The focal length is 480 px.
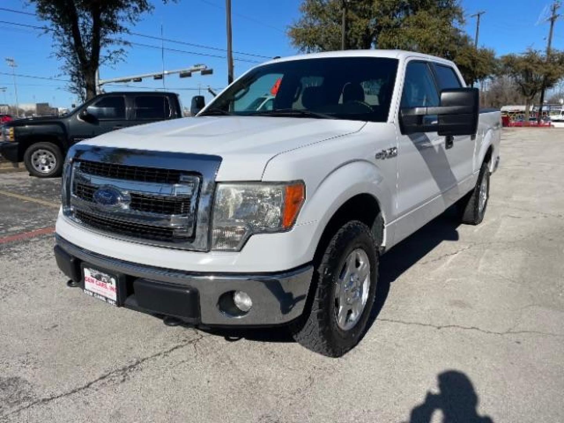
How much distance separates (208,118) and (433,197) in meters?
2.01

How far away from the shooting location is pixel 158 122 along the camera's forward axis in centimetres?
353

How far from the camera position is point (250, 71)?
14.8 ft

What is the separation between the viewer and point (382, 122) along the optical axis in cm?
332

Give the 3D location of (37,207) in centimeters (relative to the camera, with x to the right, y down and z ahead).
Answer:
(-366, -6, 714)

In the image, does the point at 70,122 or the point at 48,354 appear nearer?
the point at 48,354

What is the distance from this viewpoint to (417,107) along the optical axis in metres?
3.38

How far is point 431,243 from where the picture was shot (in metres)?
5.39

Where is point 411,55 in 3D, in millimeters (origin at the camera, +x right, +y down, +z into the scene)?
(1076, -1291, 3967)

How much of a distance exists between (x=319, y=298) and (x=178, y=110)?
8.68 metres

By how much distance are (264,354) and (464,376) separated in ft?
3.87

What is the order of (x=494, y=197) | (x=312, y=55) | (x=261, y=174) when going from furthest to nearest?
(x=494, y=197) → (x=312, y=55) → (x=261, y=174)

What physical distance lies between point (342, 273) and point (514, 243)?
3427 mm

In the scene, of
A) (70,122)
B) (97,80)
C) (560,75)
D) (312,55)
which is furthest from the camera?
(560,75)

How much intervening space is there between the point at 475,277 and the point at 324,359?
6.64 ft

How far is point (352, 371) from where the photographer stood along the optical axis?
2.79m

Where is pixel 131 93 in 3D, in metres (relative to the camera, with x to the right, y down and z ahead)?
(-3.19, -2.51, 10.15)

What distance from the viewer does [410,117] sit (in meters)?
3.39

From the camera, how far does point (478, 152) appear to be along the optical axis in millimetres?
5535

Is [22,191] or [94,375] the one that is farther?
[22,191]

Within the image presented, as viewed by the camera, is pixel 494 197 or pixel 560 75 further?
pixel 560 75

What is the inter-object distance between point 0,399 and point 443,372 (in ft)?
8.01

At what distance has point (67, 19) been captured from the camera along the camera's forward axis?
13.8 meters
